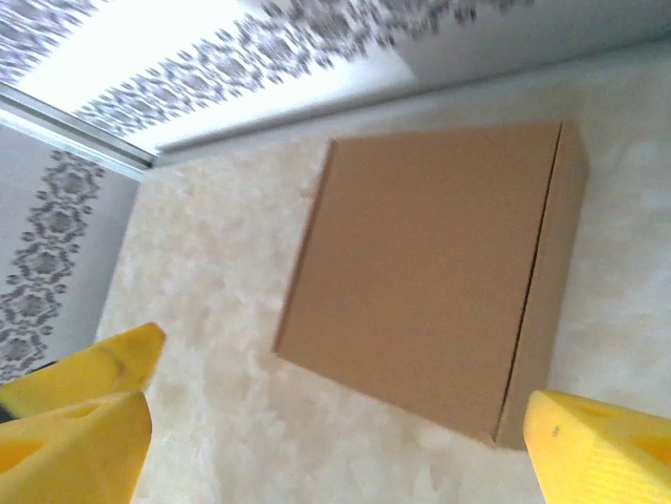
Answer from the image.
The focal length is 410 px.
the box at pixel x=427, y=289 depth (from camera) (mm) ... 212
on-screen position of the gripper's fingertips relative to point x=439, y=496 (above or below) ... above
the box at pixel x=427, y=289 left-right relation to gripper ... right
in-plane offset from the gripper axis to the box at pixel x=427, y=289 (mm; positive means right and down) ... (47, 35)
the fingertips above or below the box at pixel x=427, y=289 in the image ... below
